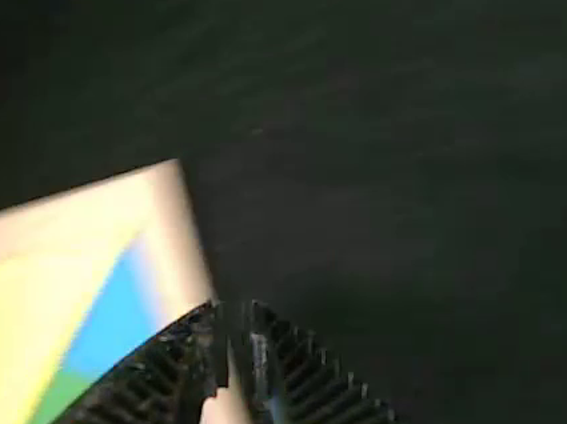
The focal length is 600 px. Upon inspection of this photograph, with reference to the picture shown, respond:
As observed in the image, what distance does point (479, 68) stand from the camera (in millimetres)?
147

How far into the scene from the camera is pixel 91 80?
5.43 inches

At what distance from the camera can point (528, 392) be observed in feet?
0.55

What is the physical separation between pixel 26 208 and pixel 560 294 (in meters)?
0.14

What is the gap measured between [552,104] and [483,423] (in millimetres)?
89

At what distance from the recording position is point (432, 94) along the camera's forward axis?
0.15 m

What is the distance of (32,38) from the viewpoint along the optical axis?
0.14 meters

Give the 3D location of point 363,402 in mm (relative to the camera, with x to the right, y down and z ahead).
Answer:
(13, 32, 99)

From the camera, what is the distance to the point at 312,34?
0.14 meters

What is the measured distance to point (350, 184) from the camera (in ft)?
0.49

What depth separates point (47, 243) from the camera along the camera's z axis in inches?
5.67

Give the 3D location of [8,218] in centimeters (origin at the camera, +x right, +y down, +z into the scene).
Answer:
(-6.4, 0.2, 14.2)

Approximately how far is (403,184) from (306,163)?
0.083 ft

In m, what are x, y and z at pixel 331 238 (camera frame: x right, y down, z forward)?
(0.012, 0.007, 0.151)

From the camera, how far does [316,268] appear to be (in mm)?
152

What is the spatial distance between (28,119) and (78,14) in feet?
0.08

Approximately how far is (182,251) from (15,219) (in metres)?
0.04

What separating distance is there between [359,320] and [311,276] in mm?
18
